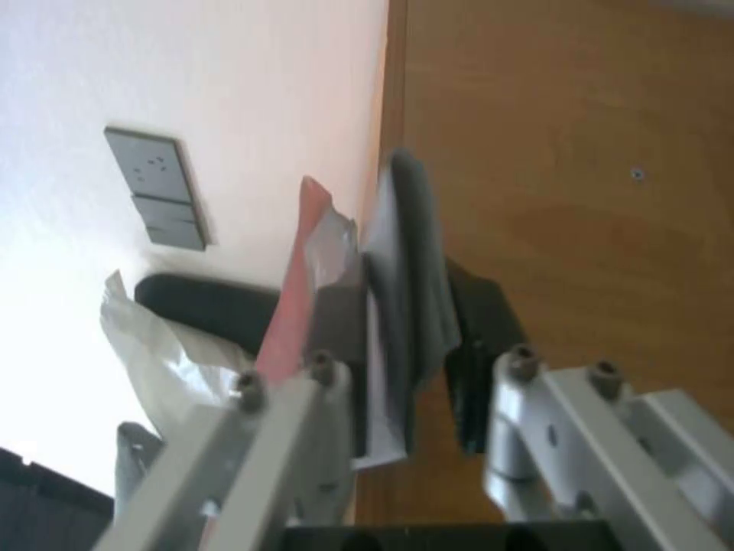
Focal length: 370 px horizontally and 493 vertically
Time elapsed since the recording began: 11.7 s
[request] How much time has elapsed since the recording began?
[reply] 11.7 seconds have elapsed since the recording began.
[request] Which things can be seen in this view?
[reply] Gripper, grey item, crinkly wrappers, dark rounded object, wall socket, wooden surface
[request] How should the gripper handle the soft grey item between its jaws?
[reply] Pinch it gently, without tearing
[request] Depth to point 524,196, please. A rough figure will do.
[reply] 0.21 m
[request] How far is point 247,248 to point 125,212? A rough figure will do.
[reply] 0.19 m
[request] Compare the depth of point 450,124 and point 595,306; which is closer to the camera?
[reply] point 595,306
[request] Report the depth value at the bag at 406,267. A rough figure will do.
[reply] 0.11 m
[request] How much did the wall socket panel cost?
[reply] Can't tell from the photo
